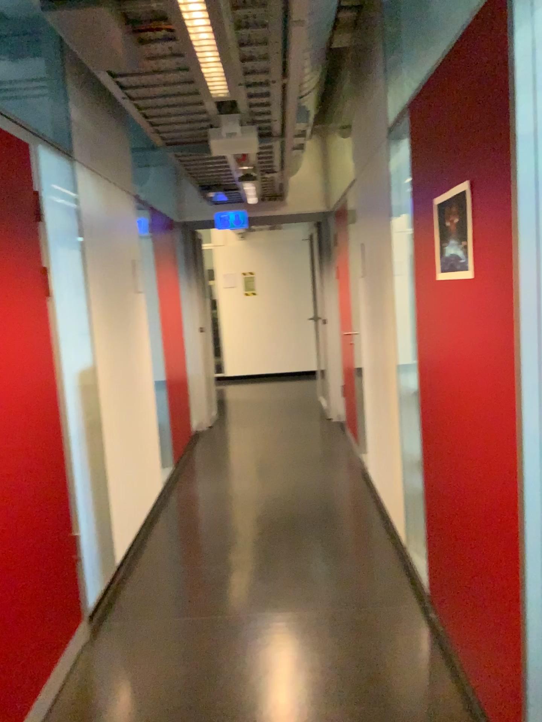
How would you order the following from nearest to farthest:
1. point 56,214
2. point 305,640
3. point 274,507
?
1. point 305,640
2. point 56,214
3. point 274,507

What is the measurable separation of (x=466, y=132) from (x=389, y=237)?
51.2 inches

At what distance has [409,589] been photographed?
2.81 m

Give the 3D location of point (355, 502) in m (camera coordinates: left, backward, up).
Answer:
(-0.57, -4.00, -0.99)

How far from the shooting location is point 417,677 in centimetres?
223

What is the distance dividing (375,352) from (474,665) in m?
1.80

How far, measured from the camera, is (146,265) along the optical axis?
190 inches

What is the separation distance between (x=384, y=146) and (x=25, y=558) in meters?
2.41

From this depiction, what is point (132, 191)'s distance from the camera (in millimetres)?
4195

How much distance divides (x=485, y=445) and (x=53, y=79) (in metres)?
2.62

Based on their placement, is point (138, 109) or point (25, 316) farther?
point (138, 109)

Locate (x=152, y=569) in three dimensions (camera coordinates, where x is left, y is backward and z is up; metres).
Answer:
(0.63, -3.23, -1.16)

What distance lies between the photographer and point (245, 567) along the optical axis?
319cm

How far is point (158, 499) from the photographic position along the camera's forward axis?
434cm

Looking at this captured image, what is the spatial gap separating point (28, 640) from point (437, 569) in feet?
4.93

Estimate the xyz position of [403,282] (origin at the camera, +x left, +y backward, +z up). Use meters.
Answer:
(-0.64, -2.87, 0.34)

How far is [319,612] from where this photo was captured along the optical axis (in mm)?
2711

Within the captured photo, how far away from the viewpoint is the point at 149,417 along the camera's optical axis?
4383 mm

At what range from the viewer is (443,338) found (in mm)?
2021

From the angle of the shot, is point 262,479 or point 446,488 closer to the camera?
point 446,488

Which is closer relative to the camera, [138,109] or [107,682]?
[107,682]

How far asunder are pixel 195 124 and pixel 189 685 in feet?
8.08

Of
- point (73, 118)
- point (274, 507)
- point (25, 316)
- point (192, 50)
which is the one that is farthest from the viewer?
point (274, 507)
